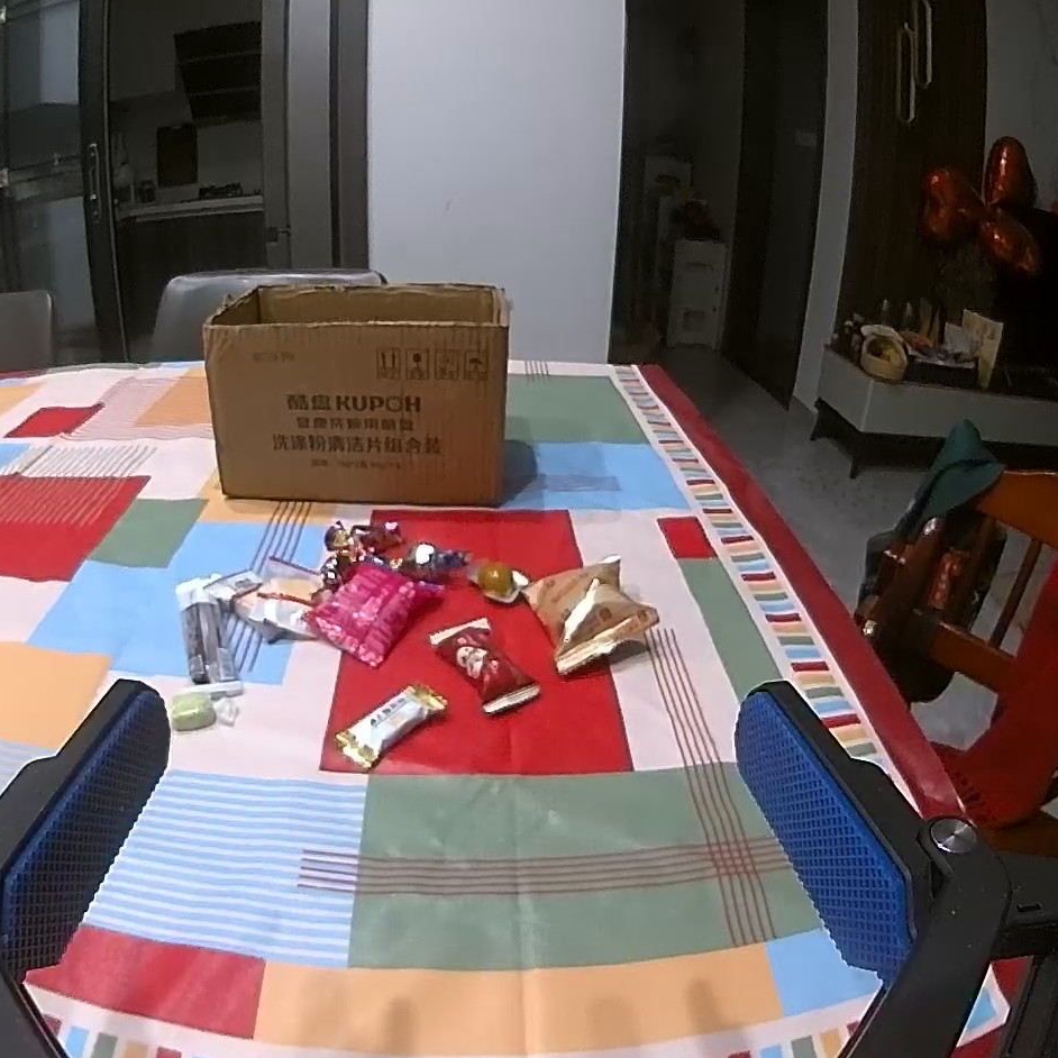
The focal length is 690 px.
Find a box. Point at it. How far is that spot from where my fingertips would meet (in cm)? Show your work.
Where the fingertips would meet: pixel (458, 669), depth ≈ 12.9 cm
Box: pixel (364, 397), depth ≈ 51.4 cm
Forward = object depth - fingertip depth = 51.4 - 12.9 = 38.5 cm
Right of the fingertips ≈ -6.7 cm
Down from the fingertips ≈ -9.8 cm
Straight-line distance = √(forward² + right² + down²) = √(38.5² + (-6.7)² + (-9.8)²) = 40.3 cm
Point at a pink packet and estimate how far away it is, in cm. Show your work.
Pixel: (376, 604)
Opposite edges: (337, 646), (401, 573)
Size in the image = √((401 - 337)² + (646 - 573)²) = 97 px
Actual size ≈ 6.0 cm
Distance from the camera = focal length · actual size / size in the image = 690 · 6.0 / 97 = 42.7 cm
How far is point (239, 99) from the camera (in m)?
3.39
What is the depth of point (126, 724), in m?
0.09
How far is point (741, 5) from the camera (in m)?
2.84
